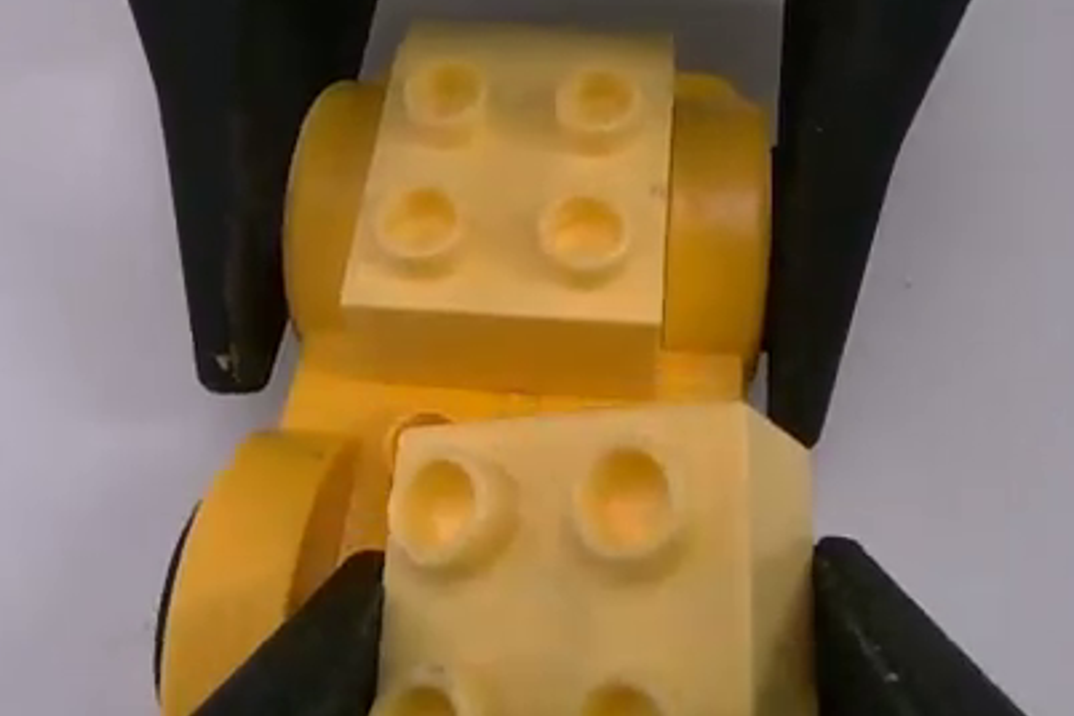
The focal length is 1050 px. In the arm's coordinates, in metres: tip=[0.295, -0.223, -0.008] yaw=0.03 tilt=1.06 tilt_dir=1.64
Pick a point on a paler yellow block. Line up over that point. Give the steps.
Paler yellow block: pixel (597, 666)
Going straight down, the gripper lands at: (605, 602)
Gap right in the picture ≈ 0.000 m
Gap up in the picture ≈ -0.008 m
Picture right, in the arm's axes = (cos(yaw), sin(yaw)) = (cos(0.03), sin(0.03)) = (1.000, 0.030)
Picture up, in the arm's axes = (-sin(yaw), cos(yaw)) = (-0.030, 1.000)
Move = gap right × picture right + gap up × picture up = 0.000 × (1.000, 0.030) + (-0.008) × (-0.030, 1.000) = (0.000, -0.008) m
Target = tip + move = (0.295, -0.223) + (0.000, -0.008) = (0.295, -0.231) m
Length of the move = √(0.000² + (-0.008)²) = 0.008 m
Lined up already (within 0.02 m)? 0.008 < 0.02, so yes
